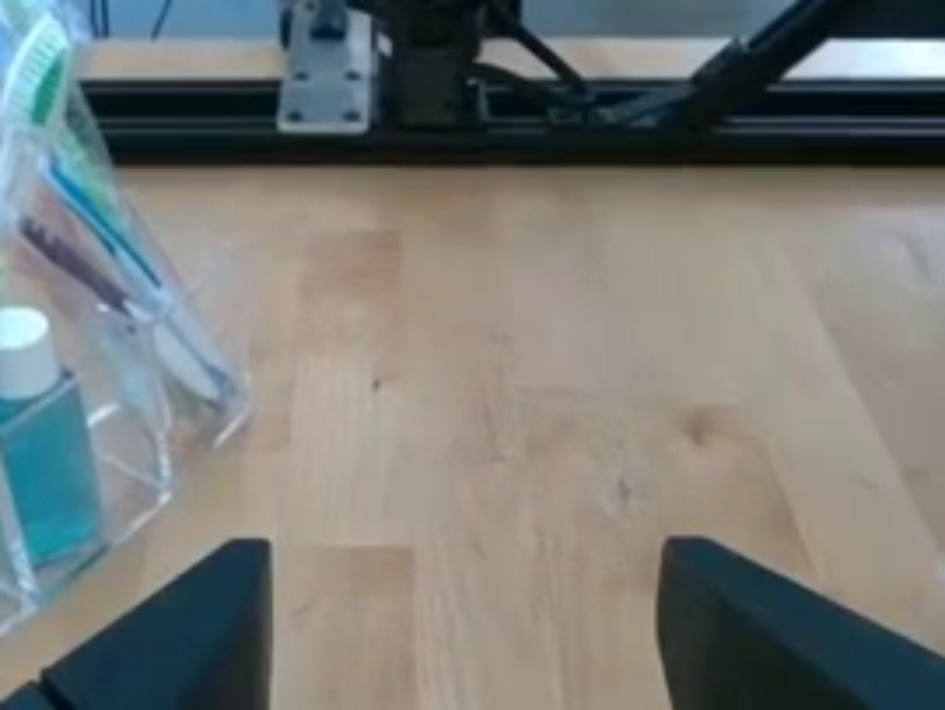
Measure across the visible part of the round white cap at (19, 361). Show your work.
True size ≈ 2.8 cm
Endpoints: (19, 309), (19, 400)
Apparent size = 400 - 309 = 91 px
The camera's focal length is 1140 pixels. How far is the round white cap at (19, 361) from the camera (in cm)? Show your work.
Depth = focal length × true size / apparent size = 1140 × 2.8 / 91 = 35.1 cm
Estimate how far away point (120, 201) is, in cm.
39.8
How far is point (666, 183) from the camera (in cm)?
60.4
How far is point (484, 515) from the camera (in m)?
0.415
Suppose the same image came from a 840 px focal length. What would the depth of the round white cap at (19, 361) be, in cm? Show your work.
Depth = focal length × true size / apparent size = 840 × 2.8 / 91 = 25.8 cm
